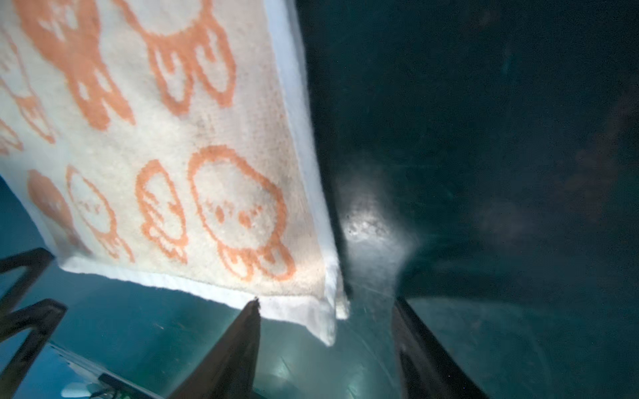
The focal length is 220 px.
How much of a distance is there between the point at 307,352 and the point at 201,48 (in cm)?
16.3

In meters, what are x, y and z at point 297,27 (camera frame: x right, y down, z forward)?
(-0.007, -0.045, 0.066)

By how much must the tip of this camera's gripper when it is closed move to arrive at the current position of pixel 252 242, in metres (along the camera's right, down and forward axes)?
(-0.030, -0.027, 0.009)

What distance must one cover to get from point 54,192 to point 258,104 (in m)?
0.177

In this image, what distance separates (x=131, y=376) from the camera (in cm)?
35.6

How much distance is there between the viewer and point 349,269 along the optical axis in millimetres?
102

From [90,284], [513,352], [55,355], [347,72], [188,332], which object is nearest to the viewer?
[347,72]

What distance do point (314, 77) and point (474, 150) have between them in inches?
2.08

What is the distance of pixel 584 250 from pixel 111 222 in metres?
0.224

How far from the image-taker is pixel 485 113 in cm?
6.1

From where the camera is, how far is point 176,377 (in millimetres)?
275

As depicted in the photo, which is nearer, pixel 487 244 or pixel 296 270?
pixel 487 244

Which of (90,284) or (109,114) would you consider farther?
(90,284)

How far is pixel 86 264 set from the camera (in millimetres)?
193

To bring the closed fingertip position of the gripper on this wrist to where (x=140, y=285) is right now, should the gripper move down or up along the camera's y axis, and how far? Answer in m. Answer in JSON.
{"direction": "down", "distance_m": 0.026}

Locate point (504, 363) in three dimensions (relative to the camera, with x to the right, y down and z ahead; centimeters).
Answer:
(7.8, 7.0, 9.4)

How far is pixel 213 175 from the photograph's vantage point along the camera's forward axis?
9.3cm

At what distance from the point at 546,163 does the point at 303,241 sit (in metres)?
0.082

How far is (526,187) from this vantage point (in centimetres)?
6.5

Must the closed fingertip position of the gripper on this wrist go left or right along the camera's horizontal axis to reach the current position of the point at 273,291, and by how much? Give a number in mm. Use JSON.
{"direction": "left", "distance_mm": 22}

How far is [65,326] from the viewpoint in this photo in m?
0.372

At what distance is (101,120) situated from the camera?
100mm

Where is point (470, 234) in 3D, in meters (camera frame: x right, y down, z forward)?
(0.052, 0.015, 0.076)

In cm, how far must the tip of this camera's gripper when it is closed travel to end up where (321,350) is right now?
6.2

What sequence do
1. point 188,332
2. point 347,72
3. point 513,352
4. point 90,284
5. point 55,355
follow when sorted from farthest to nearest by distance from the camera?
point 55,355
point 90,284
point 188,332
point 513,352
point 347,72

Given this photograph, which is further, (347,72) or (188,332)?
(188,332)

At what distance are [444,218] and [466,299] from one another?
36mm
